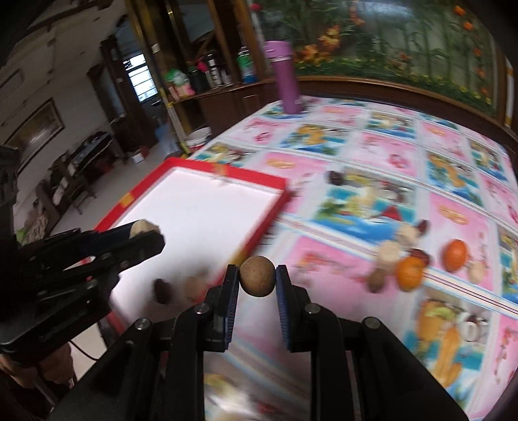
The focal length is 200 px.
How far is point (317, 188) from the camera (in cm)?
26.3
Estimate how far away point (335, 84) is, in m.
0.96
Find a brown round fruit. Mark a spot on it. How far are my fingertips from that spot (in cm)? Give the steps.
Where the fingertips would meet: pixel (258, 274), depth ≈ 12.9 cm
Brown round fruit: pixel (256, 271), depth ≈ 11.1 cm
Ahead = object depth − fingertip depth = 11.1 − 12.9 = -1.8 cm
Right of the fingertips ≈ -0.1 cm
Down from the fingertips ≈ -0.7 cm
Distance = √(ahead² + right² + down²) = √((-1.8)² + (-0.1)² + (-0.7)²) = 1.9 cm
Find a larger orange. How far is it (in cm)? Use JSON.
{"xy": [409, 269], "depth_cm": 13.2}
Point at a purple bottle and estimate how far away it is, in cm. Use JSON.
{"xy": [279, 51], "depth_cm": 36.9}
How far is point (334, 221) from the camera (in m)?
0.22
